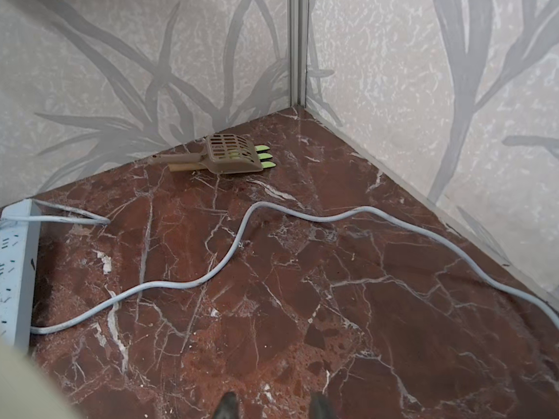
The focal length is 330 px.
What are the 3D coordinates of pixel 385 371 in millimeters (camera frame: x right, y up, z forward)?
(116, -166, 359)

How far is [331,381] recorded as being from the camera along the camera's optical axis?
0.353 meters

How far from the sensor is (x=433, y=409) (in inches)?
13.06

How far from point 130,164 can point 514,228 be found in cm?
64.4

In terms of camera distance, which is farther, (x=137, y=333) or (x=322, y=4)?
(x=322, y=4)

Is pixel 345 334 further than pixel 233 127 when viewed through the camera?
No

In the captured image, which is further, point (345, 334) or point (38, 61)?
point (38, 61)

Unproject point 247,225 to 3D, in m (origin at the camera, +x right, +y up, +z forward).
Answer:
(-0.051, -0.025, 0.513)

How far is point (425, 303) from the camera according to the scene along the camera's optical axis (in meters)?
0.413

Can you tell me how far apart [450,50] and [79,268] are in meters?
0.589

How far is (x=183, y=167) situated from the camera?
1.938 ft

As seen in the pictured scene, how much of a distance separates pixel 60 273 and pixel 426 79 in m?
0.597

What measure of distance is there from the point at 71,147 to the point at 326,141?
1.603ft

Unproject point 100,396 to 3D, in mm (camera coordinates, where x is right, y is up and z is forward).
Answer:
(-195, -191, 347)

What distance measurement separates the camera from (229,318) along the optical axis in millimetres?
406

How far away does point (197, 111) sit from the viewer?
0.702m

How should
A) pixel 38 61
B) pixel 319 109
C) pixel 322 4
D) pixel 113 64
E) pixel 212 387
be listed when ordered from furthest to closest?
pixel 319 109 → pixel 322 4 → pixel 113 64 → pixel 38 61 → pixel 212 387

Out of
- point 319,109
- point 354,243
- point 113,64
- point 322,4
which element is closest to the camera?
point 354,243

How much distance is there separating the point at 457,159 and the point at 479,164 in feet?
0.115

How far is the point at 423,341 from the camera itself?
0.381 meters

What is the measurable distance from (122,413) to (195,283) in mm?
153

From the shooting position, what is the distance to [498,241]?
1.581 feet

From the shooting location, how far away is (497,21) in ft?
1.286
